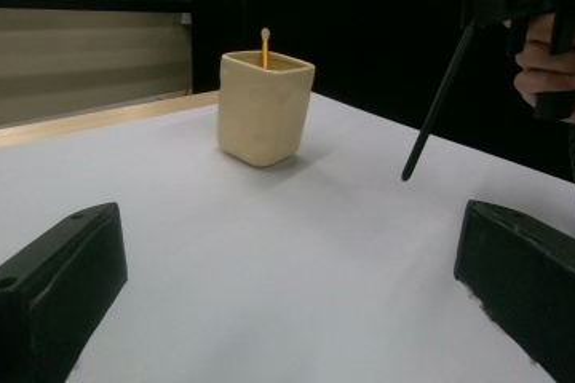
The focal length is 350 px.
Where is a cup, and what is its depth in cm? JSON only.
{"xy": [264, 94], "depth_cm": 34.2}
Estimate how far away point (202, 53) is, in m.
1.39
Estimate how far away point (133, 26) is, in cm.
151.6
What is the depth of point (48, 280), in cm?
6.1
